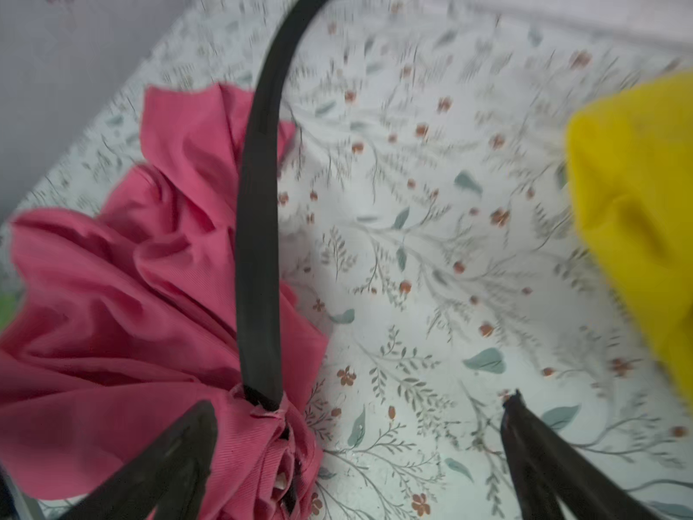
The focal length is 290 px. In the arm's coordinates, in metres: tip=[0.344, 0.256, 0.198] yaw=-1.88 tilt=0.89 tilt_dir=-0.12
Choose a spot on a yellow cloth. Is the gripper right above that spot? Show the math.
Yellow cloth: at (673, 147)
Where the gripper would land: (407, 402)
Gap right in the image ≈ 0.210 m
Gap up in the image ≈ 0.166 m
Image right, in the arm's axes = (cos(yaw), sin(yaw)) = (cos(-1.88), sin(-1.88)) = (-0.304, -0.953)
Image up, in the arm's axes = (-sin(yaw), cos(yaw)) = (0.953, -0.304)
Move = gap right · image right + gap up · image up = 0.210 · (-0.304, -0.953) + 0.166 · (0.953, -0.304) = (0.094, -0.251) m
Target = tip + move = (0.344, 0.256) + (0.094, -0.251) = (0.438, 0.005) m
Length of the move = √(0.094² + (-0.251)²) = 0.268 m
Lined up (within 0.02 m)? 0.268 ≥ 0.02, so no
